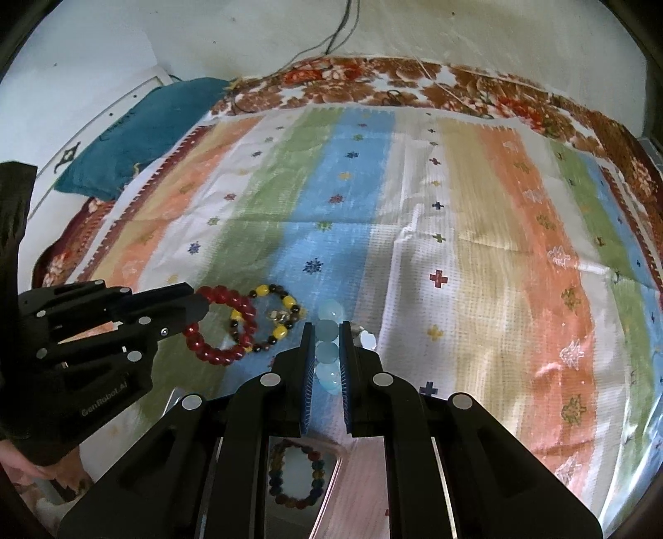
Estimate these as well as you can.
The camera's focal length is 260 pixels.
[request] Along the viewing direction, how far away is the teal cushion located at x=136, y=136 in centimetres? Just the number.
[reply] 51.6
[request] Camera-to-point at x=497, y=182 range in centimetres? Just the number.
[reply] 33.2
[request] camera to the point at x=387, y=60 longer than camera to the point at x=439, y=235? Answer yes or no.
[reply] yes
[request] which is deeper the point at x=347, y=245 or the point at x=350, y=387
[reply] point at x=347, y=245
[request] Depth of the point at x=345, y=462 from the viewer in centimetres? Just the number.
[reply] 17.3
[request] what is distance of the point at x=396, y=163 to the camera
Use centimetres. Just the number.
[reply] 37.8
